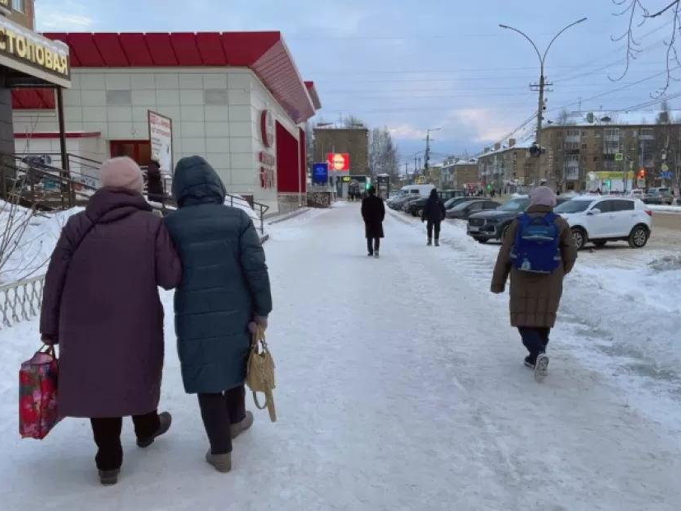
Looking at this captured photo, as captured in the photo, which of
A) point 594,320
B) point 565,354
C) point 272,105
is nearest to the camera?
point 565,354

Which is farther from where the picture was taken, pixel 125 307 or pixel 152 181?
pixel 152 181

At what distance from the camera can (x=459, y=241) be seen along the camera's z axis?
1722cm

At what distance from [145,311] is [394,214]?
39.5 m

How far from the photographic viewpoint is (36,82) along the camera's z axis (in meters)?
16.6

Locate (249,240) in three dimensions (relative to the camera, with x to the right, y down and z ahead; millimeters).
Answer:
(-506, -85, 3178)

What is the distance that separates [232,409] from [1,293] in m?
4.01

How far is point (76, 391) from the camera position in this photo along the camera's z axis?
3011mm

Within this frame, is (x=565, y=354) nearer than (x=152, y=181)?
Yes

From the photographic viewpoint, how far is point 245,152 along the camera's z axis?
1081 inches

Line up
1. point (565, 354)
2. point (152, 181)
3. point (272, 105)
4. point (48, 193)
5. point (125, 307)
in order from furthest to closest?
point (272, 105) > point (152, 181) > point (48, 193) > point (565, 354) > point (125, 307)

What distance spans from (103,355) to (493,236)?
653 inches

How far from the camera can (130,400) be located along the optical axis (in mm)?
3048

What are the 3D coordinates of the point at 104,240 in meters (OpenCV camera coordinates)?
(-1.22, -0.08, 2.98)

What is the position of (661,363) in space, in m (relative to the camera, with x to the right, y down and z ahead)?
(3.01, 1.01, 5.25)

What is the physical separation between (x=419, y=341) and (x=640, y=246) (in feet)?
45.6

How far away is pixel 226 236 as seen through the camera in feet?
10.3

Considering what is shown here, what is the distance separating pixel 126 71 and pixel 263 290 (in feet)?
89.0

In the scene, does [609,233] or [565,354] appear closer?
[565,354]

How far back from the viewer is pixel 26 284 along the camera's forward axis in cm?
680

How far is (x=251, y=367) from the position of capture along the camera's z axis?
3.29 meters

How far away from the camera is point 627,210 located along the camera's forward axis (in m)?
17.1

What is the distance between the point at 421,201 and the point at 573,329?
30970 millimetres
